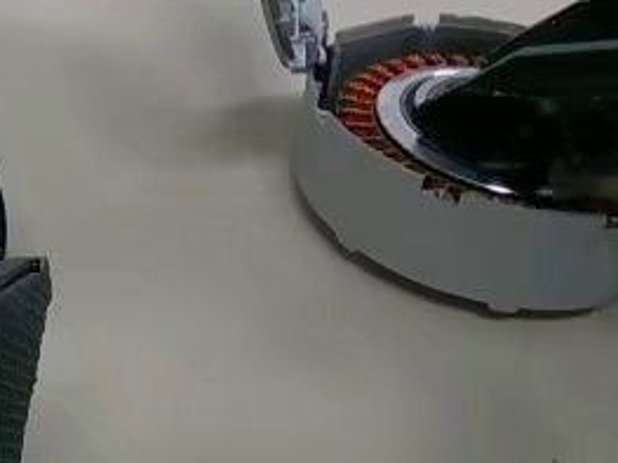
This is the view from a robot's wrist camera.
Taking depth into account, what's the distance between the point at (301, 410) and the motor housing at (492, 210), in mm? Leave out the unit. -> 51
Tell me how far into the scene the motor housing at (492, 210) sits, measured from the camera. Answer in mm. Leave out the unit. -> 173
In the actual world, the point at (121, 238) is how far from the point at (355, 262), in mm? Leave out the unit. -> 50
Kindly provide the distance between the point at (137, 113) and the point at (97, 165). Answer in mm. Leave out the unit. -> 25
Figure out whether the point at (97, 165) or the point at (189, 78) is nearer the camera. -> point at (97, 165)
